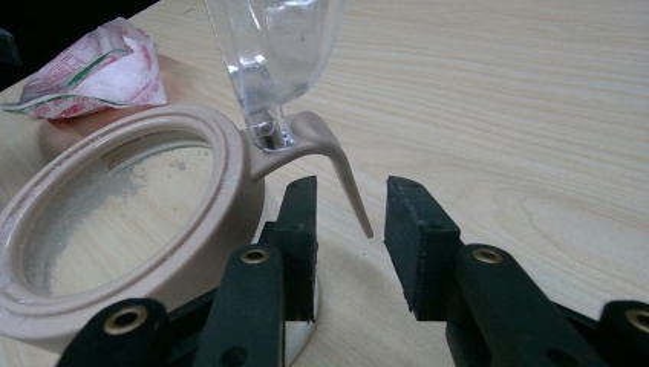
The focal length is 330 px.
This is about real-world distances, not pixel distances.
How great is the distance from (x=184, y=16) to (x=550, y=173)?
0.48 meters

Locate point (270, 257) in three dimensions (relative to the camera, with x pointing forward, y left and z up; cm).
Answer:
(6.8, 1.1, -1.5)

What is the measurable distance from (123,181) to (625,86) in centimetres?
27.1

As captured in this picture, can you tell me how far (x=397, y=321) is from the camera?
144 millimetres

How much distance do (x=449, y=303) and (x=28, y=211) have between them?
0.406ft

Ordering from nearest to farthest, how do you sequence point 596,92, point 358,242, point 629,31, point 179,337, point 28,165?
point 179,337, point 358,242, point 596,92, point 629,31, point 28,165

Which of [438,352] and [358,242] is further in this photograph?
[358,242]

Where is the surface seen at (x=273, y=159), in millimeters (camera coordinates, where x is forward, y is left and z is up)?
(78, 12, 6)

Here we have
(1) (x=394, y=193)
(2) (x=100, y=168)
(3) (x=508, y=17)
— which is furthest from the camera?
(3) (x=508, y=17)

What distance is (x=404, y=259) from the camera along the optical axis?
0.284 ft

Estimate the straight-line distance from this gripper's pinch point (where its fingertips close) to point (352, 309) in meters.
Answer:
0.07

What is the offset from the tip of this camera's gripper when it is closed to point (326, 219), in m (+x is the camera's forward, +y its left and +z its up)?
(0.074, 0.007, -0.014)

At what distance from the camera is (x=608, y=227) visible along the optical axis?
14.9cm

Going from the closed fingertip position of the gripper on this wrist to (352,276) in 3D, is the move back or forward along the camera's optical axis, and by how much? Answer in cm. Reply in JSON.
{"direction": "forward", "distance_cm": 4.9}

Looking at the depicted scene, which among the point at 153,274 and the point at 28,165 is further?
the point at 28,165

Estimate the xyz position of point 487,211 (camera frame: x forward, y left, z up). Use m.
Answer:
(0.167, -0.082, -0.014)

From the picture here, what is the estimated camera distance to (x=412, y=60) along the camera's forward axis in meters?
0.27

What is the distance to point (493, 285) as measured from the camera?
6.1cm

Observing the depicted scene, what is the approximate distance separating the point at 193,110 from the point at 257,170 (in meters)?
0.05

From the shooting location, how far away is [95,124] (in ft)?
1.04

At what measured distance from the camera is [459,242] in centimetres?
7.5

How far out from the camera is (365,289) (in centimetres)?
15.6

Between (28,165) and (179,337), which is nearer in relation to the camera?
(179,337)

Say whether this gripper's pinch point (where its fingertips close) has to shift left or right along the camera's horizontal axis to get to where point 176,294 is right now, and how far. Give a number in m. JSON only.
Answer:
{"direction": "left", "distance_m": 0.037}

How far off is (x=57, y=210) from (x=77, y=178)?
0.01 m

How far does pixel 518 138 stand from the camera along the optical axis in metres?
0.19

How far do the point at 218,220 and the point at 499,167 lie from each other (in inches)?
6.31
